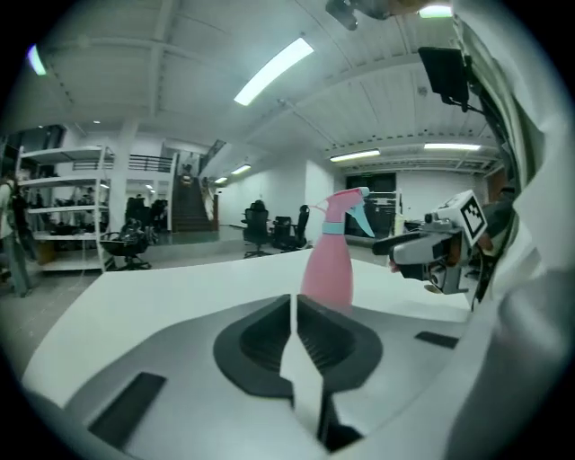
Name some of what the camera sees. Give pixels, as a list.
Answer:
- bottle (328, 267)

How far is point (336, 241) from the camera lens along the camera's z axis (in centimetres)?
18.6
